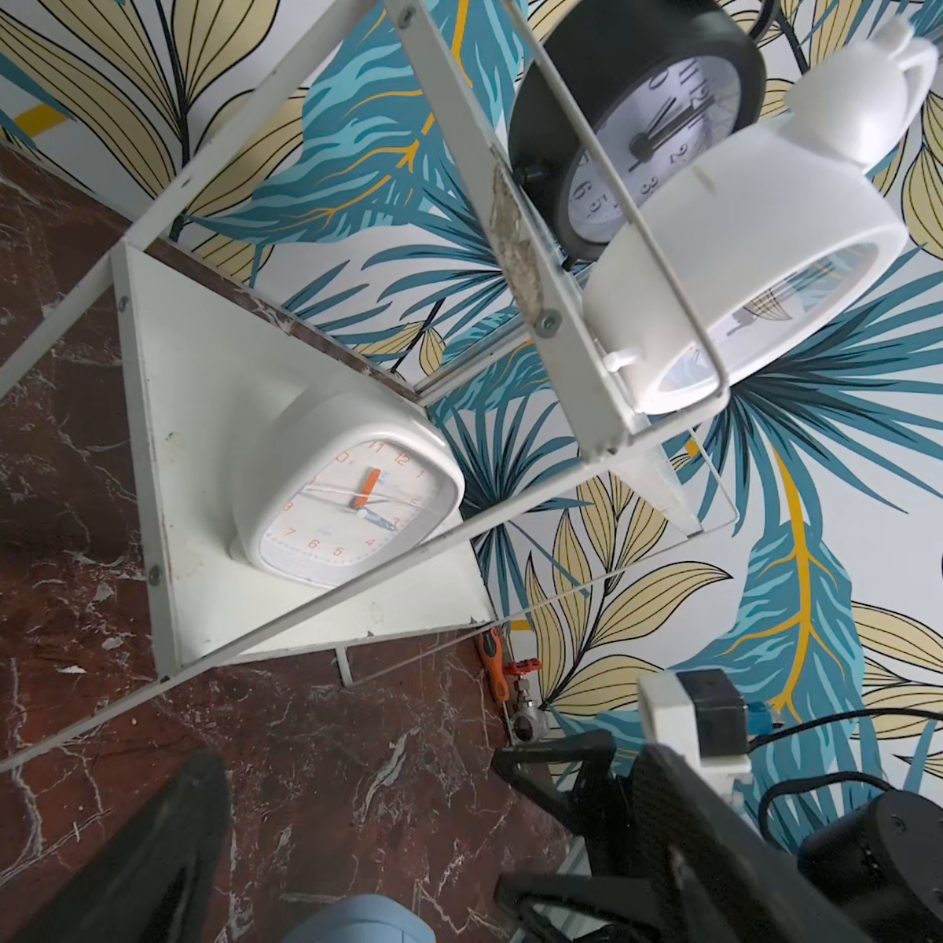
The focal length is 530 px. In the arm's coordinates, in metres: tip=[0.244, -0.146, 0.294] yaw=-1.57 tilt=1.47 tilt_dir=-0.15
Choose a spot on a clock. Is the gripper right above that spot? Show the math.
Clock: pixel (659, 64)
Going straight down, the gripper lands: left of the picture
Gap right in the picture ≈ -0.032 m, after correcting for the viewing angle (in raw pixels, the point is right of the landing spot)
Gap up in the picture ≈ 0.170 m
Picture right, in the arm's axes = (cos(yaw), sin(yaw)) = (cos(-1.57), sin(-1.57)) = (0.001, -1.000)
Picture up, in the arm's axes = (-sin(yaw), cos(yaw)) = (1.000, 0.001)
Move = gap right * picture right + gap up * picture up = -0.032 * (0.001, -1.000) + 0.170 * (1.000, 0.001) = (0.170, 0.032) m
Target = tip + move = (0.244, -0.146) + (0.170, 0.032) = (0.414, -0.114) m
Length of the move = sqrt(0.170^2 + 0.032^2) = 0.173 m
Lined up (within 0.02 m)? 0.173 >= 0.02, so no
